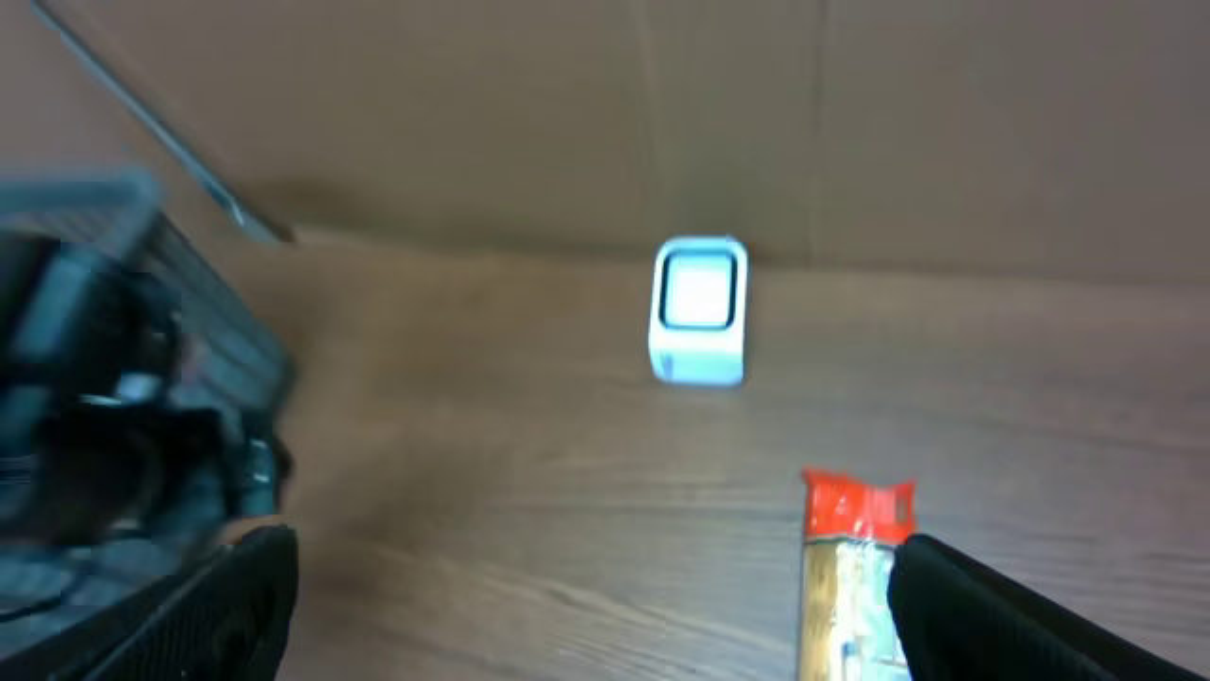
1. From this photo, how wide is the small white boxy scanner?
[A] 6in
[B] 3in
[B]
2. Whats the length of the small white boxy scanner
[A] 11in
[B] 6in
[B]
